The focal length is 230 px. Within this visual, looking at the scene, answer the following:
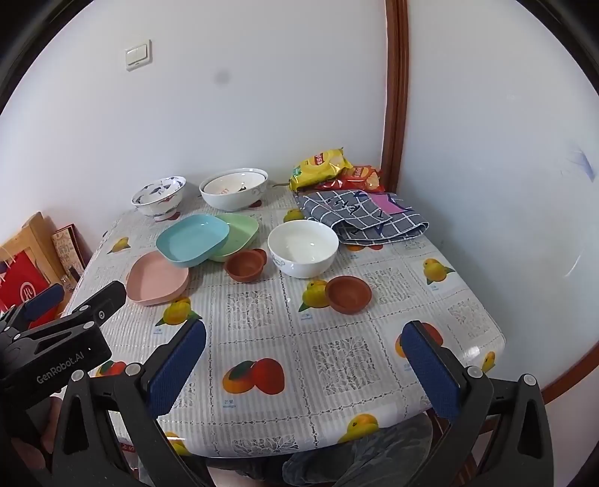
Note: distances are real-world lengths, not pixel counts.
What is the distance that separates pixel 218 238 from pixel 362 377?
0.353 meters

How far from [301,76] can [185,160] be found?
0.447m

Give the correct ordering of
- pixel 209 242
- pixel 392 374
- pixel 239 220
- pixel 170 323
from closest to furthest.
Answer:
pixel 392 374 → pixel 170 323 → pixel 209 242 → pixel 239 220

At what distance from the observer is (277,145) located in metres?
0.672

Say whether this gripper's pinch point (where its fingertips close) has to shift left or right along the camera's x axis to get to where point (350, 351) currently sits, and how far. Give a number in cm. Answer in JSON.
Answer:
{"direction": "right", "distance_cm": 6.4}

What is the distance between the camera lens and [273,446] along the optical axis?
0.201 m

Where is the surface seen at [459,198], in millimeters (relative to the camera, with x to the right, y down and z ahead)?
(410, -151, 499)

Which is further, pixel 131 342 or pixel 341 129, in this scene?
pixel 341 129

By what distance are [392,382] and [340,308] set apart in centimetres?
13.2

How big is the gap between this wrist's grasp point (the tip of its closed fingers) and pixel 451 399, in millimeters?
90

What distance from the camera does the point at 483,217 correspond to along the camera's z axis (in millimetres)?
427

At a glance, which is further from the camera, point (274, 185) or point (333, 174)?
point (274, 185)

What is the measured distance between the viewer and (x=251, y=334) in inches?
12.59

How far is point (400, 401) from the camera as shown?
23.7 centimetres

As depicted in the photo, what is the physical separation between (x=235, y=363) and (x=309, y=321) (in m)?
0.126

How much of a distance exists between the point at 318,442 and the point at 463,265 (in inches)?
21.85

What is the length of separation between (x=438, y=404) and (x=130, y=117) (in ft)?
2.888

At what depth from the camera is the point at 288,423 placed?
22.4cm

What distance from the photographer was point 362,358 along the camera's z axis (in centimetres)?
29.1

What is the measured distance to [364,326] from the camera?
1.085 ft

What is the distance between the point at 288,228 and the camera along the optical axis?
439mm

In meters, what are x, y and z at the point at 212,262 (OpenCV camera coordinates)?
(-0.185, 0.014, 0.440)

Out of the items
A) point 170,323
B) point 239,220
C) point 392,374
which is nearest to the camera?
point 392,374

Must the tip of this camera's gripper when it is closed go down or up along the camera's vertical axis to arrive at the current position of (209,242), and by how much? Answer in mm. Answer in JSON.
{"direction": "up", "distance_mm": 61}

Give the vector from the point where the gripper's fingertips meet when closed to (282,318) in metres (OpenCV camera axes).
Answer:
(-0.035, 0.060, 0.215)

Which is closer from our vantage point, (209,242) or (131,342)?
(131,342)

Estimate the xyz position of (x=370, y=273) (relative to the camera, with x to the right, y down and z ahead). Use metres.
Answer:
(0.122, 0.034, 0.418)
